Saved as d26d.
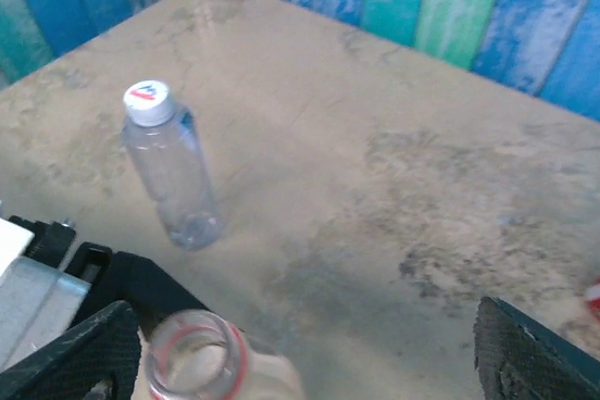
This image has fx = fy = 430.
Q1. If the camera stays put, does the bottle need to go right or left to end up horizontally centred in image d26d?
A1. right

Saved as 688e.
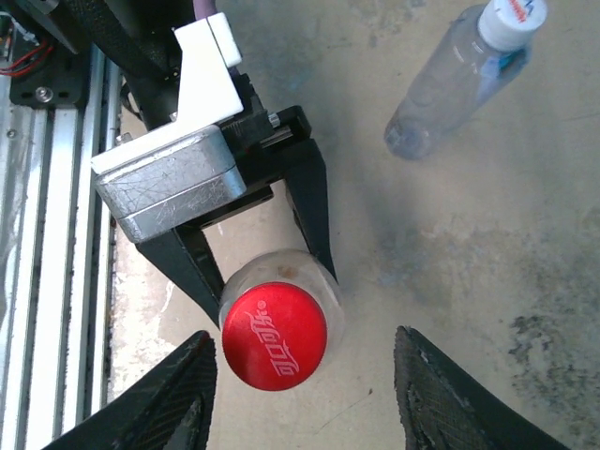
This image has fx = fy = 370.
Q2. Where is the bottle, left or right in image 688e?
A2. right

